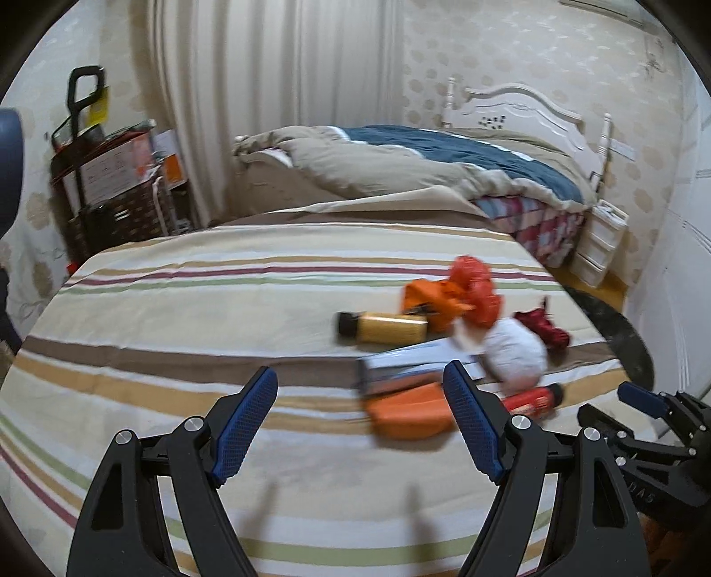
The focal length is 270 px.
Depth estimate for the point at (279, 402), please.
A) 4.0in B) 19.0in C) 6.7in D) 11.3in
C
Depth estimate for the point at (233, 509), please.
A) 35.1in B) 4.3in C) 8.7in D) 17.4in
B
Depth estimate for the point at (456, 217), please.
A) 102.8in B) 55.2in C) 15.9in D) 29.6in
C
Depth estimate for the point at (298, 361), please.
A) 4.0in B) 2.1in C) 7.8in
C
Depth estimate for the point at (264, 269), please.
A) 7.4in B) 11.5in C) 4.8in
B
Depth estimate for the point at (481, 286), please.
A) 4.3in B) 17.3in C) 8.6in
C
